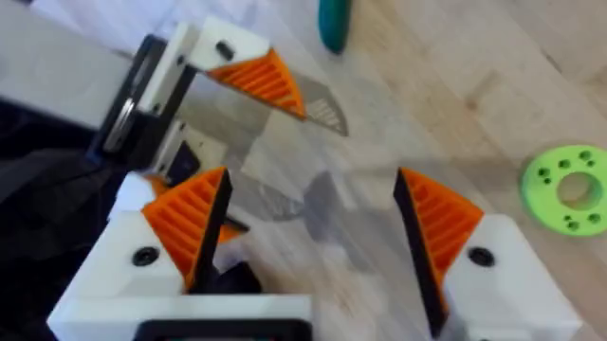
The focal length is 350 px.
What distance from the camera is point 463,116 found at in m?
0.375

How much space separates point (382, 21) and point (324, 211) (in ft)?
0.754

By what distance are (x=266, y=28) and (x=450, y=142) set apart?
0.257 meters

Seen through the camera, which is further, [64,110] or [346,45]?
[346,45]

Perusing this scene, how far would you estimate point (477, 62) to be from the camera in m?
0.371

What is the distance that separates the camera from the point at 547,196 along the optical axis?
0.337 m

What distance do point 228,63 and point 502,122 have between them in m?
0.288

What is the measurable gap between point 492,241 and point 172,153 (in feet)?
0.797

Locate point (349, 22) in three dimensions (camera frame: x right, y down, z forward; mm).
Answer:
(49, -167, 404)

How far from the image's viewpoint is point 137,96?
0.241m

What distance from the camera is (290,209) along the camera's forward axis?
0.421m

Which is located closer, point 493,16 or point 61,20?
point 493,16

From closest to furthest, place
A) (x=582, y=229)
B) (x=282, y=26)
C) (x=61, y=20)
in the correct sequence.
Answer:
1. (x=582, y=229)
2. (x=282, y=26)
3. (x=61, y=20)

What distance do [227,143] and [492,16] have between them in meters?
0.335

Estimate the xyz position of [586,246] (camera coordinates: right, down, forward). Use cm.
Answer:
(27.9, 8.2, 34.6)

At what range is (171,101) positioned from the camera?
259 mm

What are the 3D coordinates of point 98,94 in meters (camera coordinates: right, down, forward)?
(-0.141, -0.048, 0.233)

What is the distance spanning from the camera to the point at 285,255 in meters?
0.422

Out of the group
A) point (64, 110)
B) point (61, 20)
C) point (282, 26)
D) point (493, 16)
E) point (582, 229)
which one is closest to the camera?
point (64, 110)

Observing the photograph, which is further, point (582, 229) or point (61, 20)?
point (61, 20)

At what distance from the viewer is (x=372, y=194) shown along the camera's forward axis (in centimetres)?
39.8

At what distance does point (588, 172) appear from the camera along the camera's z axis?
329 mm
